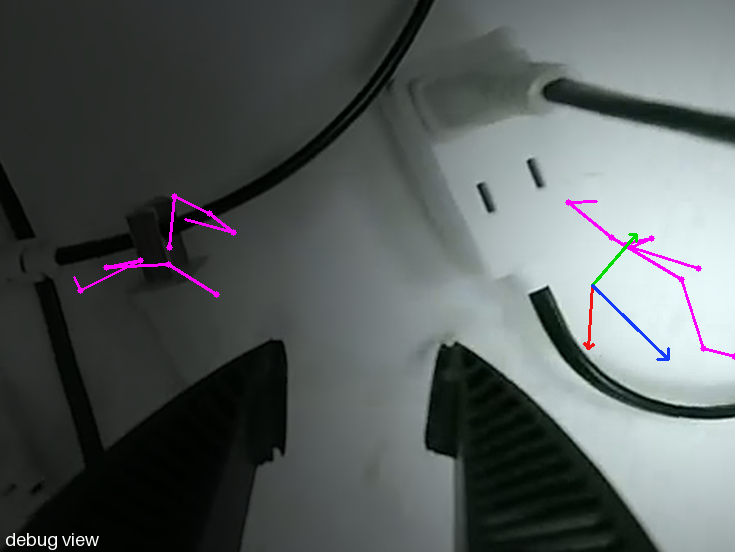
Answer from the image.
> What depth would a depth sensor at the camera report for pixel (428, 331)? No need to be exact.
The range from the camera to pixel (428, 331) is 18 cm.
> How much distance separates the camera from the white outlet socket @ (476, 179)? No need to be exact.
The range from the camera to the white outlet socket @ (476, 179) is 16 cm.
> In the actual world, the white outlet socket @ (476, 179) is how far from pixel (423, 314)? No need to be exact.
The estimated distance from pixel (423, 314) to the white outlet socket @ (476, 179) is 4 cm.
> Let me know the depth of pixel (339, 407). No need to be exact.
Along the camera's viewing axis, pixel (339, 407) is 18 cm out.
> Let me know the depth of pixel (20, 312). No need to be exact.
The distance from the camera to pixel (20, 312) is 17 cm.
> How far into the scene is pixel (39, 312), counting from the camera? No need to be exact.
Pixel (39, 312) is at a depth of 17 cm.
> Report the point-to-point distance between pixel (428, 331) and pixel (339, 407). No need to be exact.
The 3D distance between pixel (428, 331) and pixel (339, 407) comes to 3 cm.
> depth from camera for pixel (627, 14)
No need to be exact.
In this image, the depth of pixel (627, 14) is roughly 18 cm.
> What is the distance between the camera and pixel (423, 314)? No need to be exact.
From where the picture was taken, pixel (423, 314) is about 18 cm away.
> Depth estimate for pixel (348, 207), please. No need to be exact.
Relative to the camera, pixel (348, 207) sits at a depth of 18 cm.
